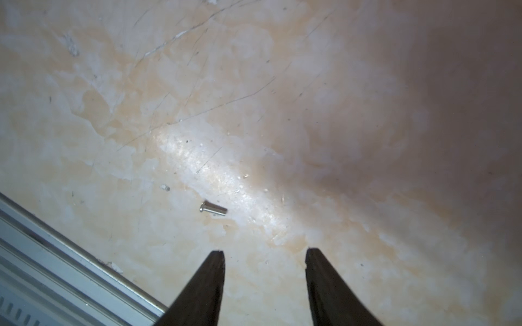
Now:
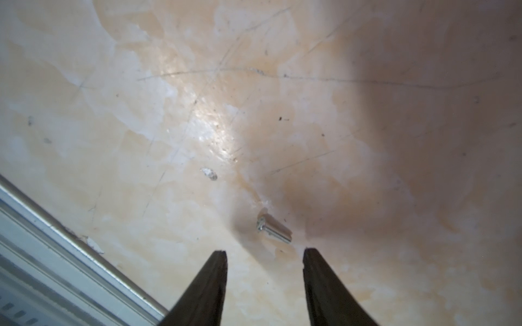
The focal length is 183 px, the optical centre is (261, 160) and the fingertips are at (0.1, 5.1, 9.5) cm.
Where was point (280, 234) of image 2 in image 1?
[218, 212]
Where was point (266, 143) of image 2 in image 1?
[186, 157]
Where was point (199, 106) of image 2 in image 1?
[147, 151]
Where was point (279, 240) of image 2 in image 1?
[221, 217]
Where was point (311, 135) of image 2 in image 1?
[206, 143]
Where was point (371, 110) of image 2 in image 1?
[227, 118]
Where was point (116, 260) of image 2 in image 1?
[132, 276]
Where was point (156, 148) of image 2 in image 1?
[134, 183]
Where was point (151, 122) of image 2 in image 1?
[128, 169]
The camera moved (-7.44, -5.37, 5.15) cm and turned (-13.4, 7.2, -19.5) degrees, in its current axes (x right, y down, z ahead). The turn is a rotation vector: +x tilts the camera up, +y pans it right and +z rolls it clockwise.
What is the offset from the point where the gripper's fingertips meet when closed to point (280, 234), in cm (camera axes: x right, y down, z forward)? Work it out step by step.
Same point in image 1: (218, 212)
Lens distortion: small
With the camera's turn undone = (218, 212) rotated by (13.4, -7.2, 19.5) degrees = (187, 149)
Parallax in x = 187 - 280 = -93 px
Pixels from centre = 187 - 261 = -74 px
Depth = (focal length * move right - pixels from centre * move ahead) / parallax = (183 * (-7.44) - (-74) * 5.15) / (-93) = (-1361.52 - (-381.1)) / (-93) = -980.42 / (-93) = 10.5 cm
Right of the camera ≈ 1.1 cm
Down from the camera ≈ 4.0 cm
From the fingertips = (right, down, depth) - fingertips = (1.1, 4.0, 10.5) - (0.1, 5.1, 9.5) = (1.0, -1.1, 1.0) cm
Between the fingers? maybe
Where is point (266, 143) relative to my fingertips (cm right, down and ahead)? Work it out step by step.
Same point in image 1: (186, 157)
Lens distortion: small
With the camera's turn undone = (186, 157) rotated by (13.4, -7.2, 19.5) degrees = (167, 80)
Parallax in x = 167 - 266 = -99 px
Pixels from centre = 167 - 261 = -94 px
Depth = (focal length * move right - pixels from centre * move ahead) / parallax = (183 * (-7.44) - (-94) * 5.15) / (-99) = (-1361.52 - (-484.1)) / (-99) = -877.42 / (-99) = 8.9 cm
Right of the camera = (x - centre x) * depth / focal length = (266 - 261) * 8.9 / 183 = 0.2 cm
Down from the camera = (y - centre y) * depth / focal length = (143 - 160) * 8.9 / 183 = -0.8 cm
From the fingertips = (right, down, depth) - fingertips = (0.2, -0.8, 8.9) - (0.1, 5.1, 9.5) = (0.1, -5.9, -0.6) cm
Between the fingers? no
